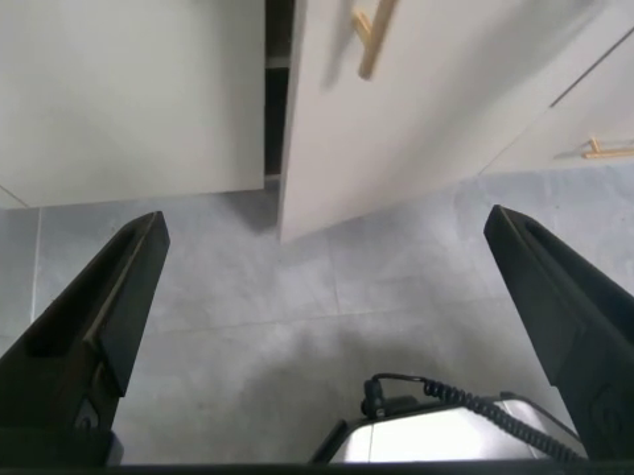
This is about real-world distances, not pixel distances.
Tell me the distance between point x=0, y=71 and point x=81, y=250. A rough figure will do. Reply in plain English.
The direct distance between point x=0, y=71 and point x=81, y=250 works out to 43 cm.
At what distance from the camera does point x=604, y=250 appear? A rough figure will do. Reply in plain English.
Seen from the camera, point x=604, y=250 lies at a depth of 97 cm.
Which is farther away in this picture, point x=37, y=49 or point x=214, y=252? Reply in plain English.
Between point x=37, y=49 and point x=214, y=252, the greater distance from the camera belongs to point x=214, y=252.
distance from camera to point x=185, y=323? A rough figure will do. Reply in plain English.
Along the camera's viewing axis, point x=185, y=323 is 76 cm out.
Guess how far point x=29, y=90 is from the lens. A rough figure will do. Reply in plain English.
In this image, the depth of point x=29, y=90 is roughly 42 cm.
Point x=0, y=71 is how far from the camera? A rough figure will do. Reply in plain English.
The distance from the camera to point x=0, y=71 is 39 cm.
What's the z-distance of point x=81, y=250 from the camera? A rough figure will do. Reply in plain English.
Looking through the camera, point x=81, y=250 is about 76 cm away.
